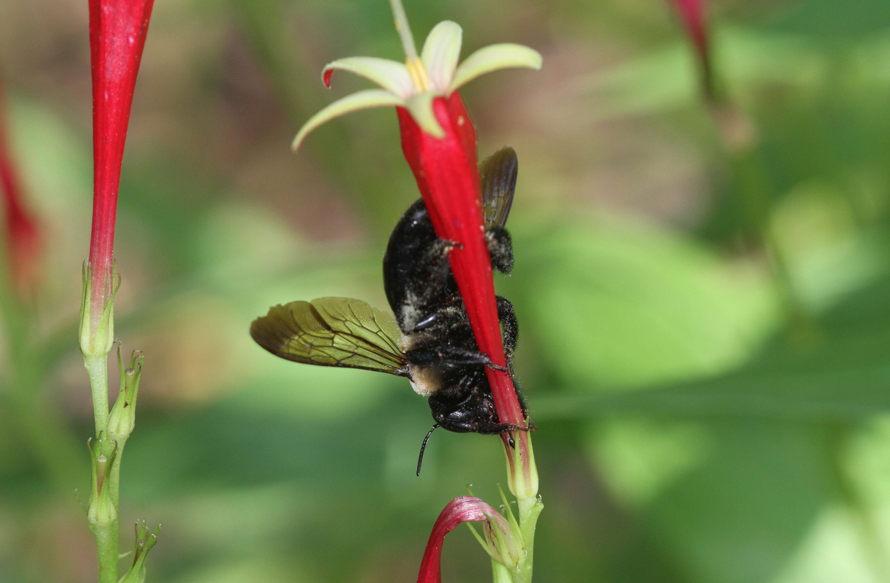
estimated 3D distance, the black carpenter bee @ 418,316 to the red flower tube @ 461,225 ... 1.6cm
